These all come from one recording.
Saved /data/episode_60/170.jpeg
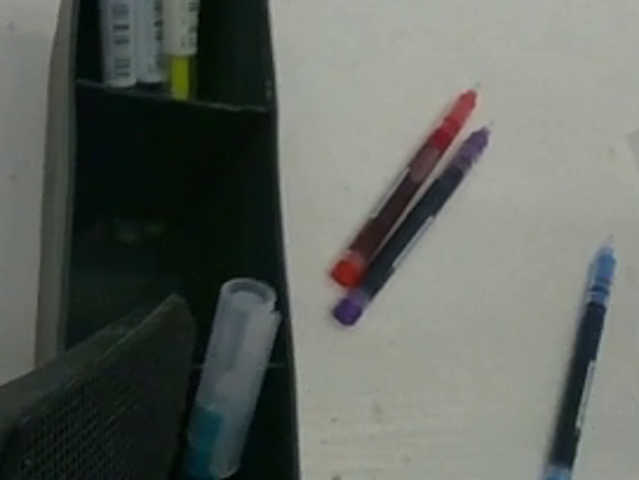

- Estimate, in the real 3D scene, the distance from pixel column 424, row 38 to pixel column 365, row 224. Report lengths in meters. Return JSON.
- {"answer_m": 0.102}
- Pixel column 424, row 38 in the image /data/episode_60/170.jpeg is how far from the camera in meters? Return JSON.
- {"answer_m": 0.408}
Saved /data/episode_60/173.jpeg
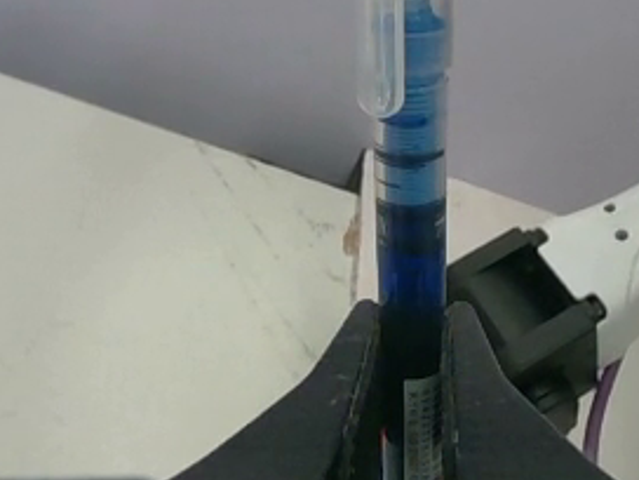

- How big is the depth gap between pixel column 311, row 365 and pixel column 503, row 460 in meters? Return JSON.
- {"answer_m": 0.455}
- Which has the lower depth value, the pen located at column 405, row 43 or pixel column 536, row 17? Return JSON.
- {"answer": "pen located at column 405, row 43"}
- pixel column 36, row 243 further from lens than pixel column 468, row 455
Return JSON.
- {"answer": true}
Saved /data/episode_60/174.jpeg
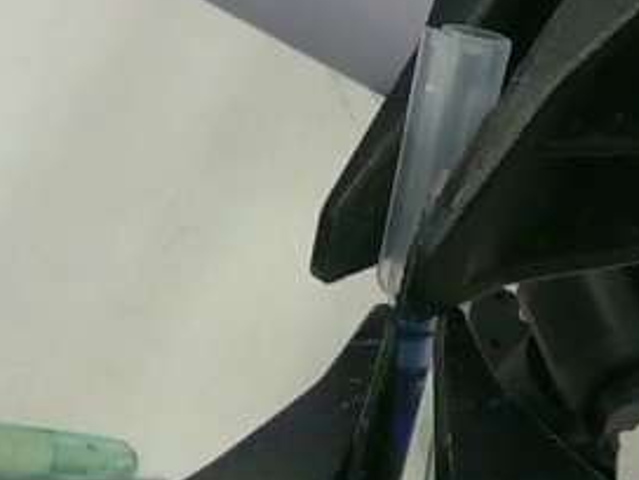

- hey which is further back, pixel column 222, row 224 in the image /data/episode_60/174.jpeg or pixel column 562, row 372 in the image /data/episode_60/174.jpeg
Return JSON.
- {"answer": "pixel column 222, row 224 in the image /data/episode_60/174.jpeg"}
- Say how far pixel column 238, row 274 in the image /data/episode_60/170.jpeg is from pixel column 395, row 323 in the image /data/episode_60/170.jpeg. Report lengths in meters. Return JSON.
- {"answer_m": 0.103}
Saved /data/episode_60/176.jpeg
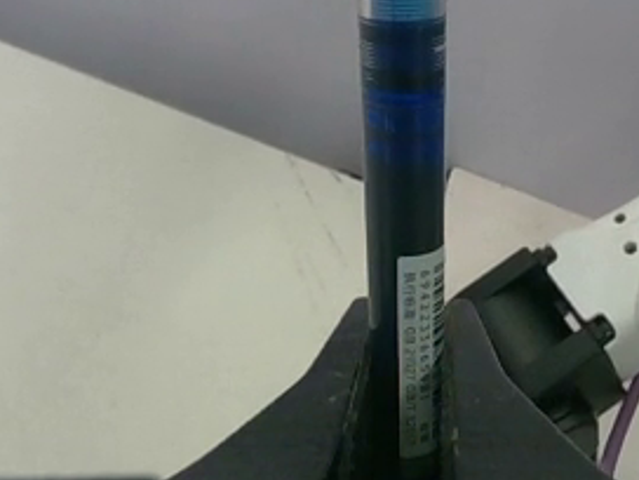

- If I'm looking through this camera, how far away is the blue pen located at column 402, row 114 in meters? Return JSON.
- {"answer_m": 0.104}
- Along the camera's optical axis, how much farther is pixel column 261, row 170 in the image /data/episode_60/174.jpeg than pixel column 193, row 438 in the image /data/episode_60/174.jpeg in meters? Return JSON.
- {"answer_m": 0.134}
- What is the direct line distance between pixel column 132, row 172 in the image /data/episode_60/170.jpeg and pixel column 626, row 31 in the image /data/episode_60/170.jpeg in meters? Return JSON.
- {"answer_m": 0.304}
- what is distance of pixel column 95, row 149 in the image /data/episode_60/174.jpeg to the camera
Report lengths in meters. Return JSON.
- {"answer_m": 0.542}
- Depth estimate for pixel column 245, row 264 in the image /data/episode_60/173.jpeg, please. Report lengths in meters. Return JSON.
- {"answer_m": 0.591}
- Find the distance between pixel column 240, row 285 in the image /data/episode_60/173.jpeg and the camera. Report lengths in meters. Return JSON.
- {"answer_m": 0.576}
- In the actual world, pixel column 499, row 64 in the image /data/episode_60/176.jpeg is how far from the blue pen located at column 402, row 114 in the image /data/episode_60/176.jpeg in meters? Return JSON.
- {"answer_m": 0.597}
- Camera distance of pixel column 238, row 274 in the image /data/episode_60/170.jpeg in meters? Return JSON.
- {"answer_m": 0.258}
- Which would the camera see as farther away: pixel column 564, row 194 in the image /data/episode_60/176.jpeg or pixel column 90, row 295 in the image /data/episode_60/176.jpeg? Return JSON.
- {"answer": "pixel column 564, row 194 in the image /data/episode_60/176.jpeg"}
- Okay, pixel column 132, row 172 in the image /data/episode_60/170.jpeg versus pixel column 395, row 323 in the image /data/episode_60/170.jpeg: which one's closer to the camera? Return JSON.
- {"answer": "pixel column 132, row 172 in the image /data/episode_60/170.jpeg"}
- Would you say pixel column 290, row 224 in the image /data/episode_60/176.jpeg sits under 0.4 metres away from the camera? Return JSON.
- {"answer": false}
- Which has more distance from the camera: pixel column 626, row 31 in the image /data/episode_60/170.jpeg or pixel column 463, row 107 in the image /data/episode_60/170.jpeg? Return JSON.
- {"answer": "pixel column 626, row 31 in the image /data/episode_60/170.jpeg"}
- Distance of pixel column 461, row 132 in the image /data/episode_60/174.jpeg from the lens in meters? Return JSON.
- {"answer_m": 0.138}
